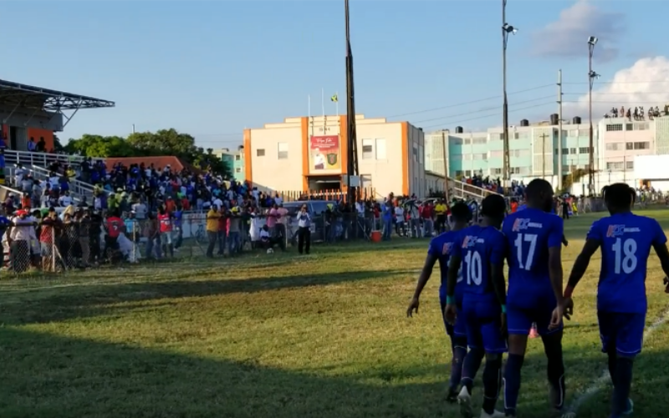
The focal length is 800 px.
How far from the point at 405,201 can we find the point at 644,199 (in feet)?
148

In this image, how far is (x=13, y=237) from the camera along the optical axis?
19562mm

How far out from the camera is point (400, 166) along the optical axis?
6569 cm

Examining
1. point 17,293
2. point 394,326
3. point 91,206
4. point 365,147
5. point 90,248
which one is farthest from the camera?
point 365,147

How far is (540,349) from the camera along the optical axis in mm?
9375

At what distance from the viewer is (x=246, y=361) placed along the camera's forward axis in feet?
30.7

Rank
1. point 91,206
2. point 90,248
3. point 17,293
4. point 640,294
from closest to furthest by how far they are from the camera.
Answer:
1. point 640,294
2. point 17,293
3. point 90,248
4. point 91,206

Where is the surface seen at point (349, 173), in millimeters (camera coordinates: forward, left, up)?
(35219, -642, 1558)

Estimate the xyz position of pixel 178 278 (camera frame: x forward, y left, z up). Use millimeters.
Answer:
(19141, 3716, -1664)

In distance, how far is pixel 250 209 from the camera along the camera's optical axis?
100 feet

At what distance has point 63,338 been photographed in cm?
1128

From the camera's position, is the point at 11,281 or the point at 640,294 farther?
the point at 11,281

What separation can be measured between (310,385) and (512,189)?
57.4 m

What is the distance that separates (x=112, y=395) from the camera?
7812 millimetres

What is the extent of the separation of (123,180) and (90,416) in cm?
3143

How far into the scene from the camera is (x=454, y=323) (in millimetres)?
6887

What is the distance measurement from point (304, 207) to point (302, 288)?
31.9 ft

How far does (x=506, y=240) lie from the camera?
6293 millimetres

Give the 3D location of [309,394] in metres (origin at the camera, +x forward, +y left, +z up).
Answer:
(7.65, 0.24, -1.76)

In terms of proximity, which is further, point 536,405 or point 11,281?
point 11,281

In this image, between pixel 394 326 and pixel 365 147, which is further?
pixel 365 147

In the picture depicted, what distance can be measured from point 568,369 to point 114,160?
62.8 m

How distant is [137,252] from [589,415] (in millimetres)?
18195
